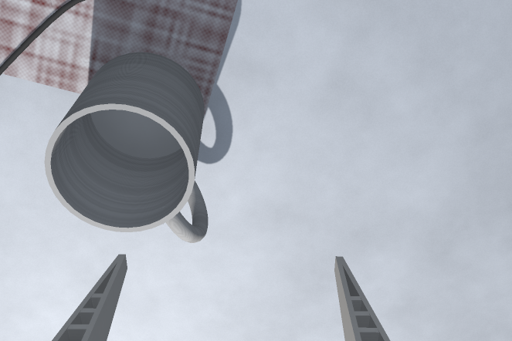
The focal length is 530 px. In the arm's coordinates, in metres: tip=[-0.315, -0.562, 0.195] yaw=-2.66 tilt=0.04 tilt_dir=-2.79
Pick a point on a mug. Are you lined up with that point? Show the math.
Mug: at (132, 149)
Spot straight below the gripper: (234, 83)
Error right in the image ~ -0.068 m
Error up in the image ~ -0.044 m
Image right, in the arm's axes = (cos(yaw), sin(yaw)) = (cos(-2.66), sin(-2.66)) = (-0.886, -0.463)
Image up, in the arm's axes = (-sin(yaw), cos(yaw)) = (0.463, -0.886)
Move = error right * image right + error up * image up = -0.068 * (-0.886, -0.463) + (-0.044) * (0.463, -0.886) = (0.040, 0.070) m
New position = tip + move = (-0.315, -0.562) + (0.040, 0.070) = (-0.275, -0.492) m
Length of the move = sqrt(0.040**2 + 0.070**2) = 0.081 m
Lined up (within 0.02 m)? 0.081 >= 0.02, so no
